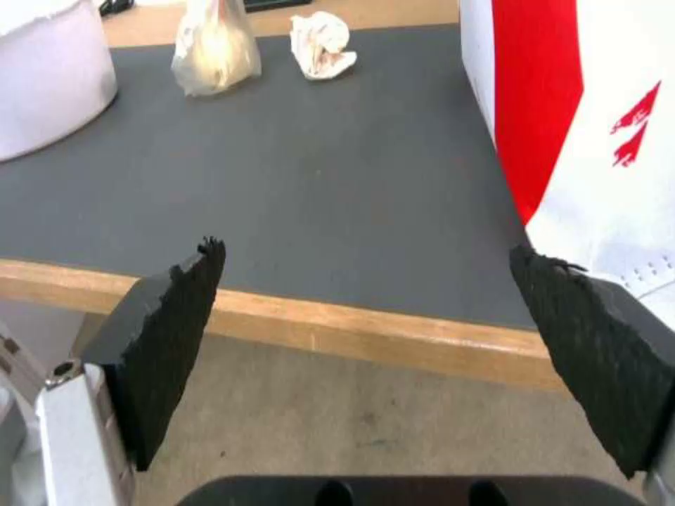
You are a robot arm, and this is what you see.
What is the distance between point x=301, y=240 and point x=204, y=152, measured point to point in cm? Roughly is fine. Around 15 cm, point to point.
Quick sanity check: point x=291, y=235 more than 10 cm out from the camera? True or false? true
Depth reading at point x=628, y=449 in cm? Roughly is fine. Roughly 8 cm.
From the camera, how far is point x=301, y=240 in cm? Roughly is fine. Roughly 25 cm from the viewpoint.
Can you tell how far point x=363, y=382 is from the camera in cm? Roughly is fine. About 103 cm.
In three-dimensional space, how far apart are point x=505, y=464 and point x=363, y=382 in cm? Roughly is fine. Straight line: 40 cm.
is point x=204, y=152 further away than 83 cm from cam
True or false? false
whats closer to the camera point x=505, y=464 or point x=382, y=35 Point x=382, y=35.
